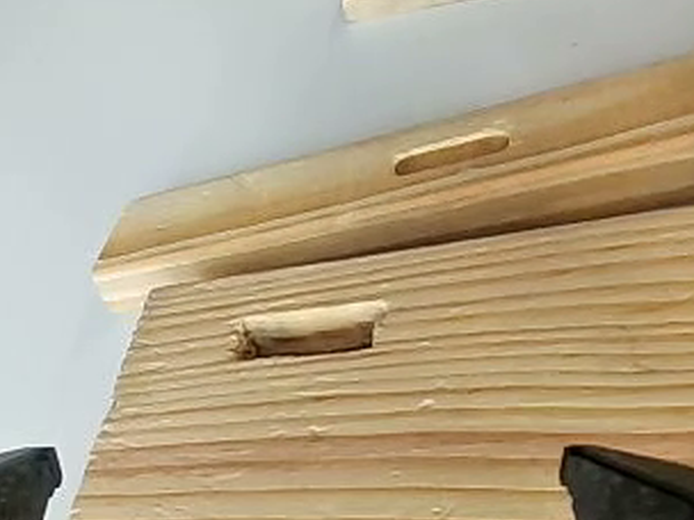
Q: Say which is more distant from the camera: point (466, 7) or point (466, 245).
A: point (466, 7)
Q: What distance separates point (142, 126) from the camera?
A: about 307 millimetres
Q: Judging from the image, how far is point (466, 7) from point (466, 245)?
A: about 143 millimetres
Q: how far apart point (425, 496) and point (478, 201)
A: about 88 millimetres
Q: Is the distance from the camera to point (478, 201) greater than the distance to point (425, 496)? Yes or no?
A: yes
Q: Range to point (19, 496)?
A: about 79 millimetres
Q: In this picture, how far from the camera is point (601, 363)?
A: about 146 millimetres
